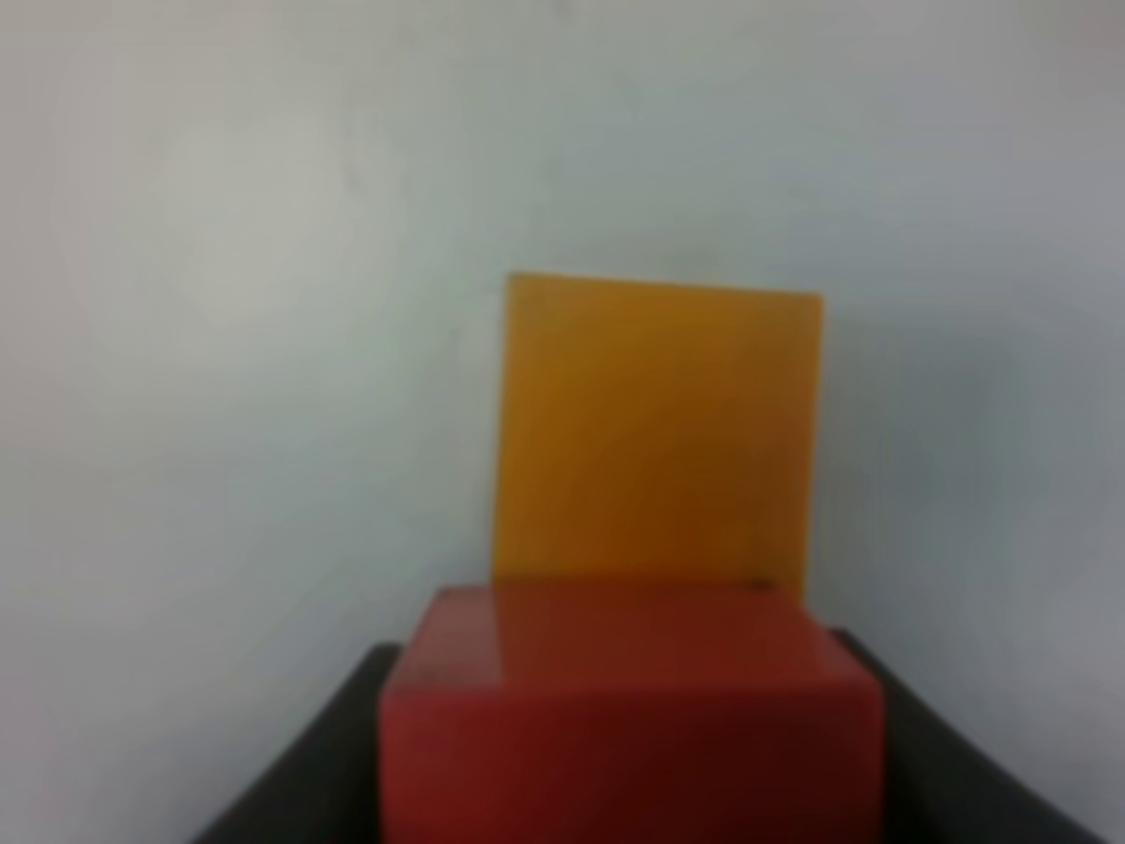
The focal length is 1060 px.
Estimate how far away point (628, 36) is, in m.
0.163
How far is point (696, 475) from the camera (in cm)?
13.7
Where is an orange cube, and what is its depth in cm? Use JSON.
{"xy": [660, 431], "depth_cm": 13.6}
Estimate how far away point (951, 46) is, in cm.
17.0
